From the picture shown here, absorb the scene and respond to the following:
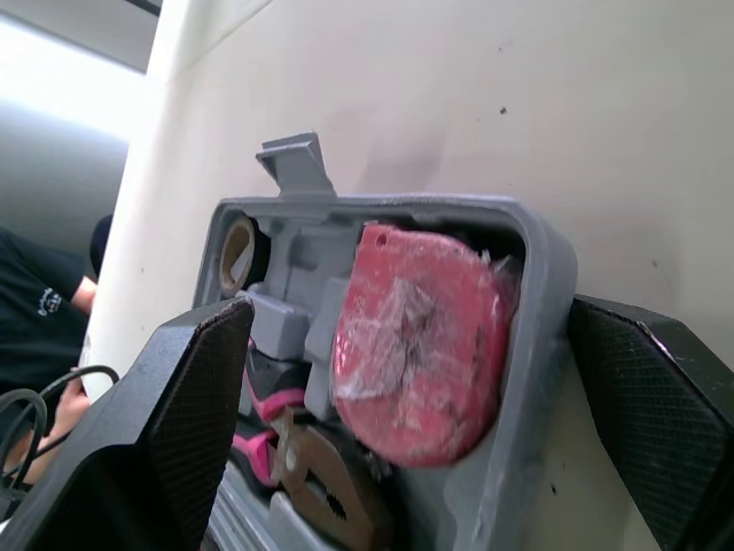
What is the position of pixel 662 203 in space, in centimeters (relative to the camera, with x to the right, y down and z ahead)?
(6.0, -1.5, 9.0)

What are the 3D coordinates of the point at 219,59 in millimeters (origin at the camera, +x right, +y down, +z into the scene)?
(-121, -178, 362)

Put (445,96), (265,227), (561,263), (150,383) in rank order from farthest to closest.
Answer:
(265,227), (445,96), (561,263), (150,383)

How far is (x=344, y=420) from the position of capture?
12.4 centimetres

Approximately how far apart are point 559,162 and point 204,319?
87 mm

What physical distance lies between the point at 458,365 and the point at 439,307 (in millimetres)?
15

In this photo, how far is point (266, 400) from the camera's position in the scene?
168 millimetres

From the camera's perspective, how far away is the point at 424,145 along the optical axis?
0.14 m

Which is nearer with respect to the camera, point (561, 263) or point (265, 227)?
point (561, 263)

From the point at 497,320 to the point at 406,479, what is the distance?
0.06 m

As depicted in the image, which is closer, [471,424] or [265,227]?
[471,424]

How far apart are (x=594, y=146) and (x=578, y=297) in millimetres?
37

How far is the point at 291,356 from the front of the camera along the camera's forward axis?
169 mm

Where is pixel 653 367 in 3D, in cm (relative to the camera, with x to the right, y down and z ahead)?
(4.3, 1.4, 6.8)

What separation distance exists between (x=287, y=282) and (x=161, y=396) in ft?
0.43

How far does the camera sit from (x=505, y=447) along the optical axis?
89 mm

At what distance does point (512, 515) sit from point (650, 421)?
3.7 cm

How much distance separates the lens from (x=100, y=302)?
654 millimetres

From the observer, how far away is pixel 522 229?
0.09 meters

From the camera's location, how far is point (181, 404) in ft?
0.21

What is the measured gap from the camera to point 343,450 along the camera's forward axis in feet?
0.44

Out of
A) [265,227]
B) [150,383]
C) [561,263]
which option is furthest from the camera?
[265,227]

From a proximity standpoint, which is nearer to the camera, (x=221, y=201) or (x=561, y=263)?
(x=561, y=263)
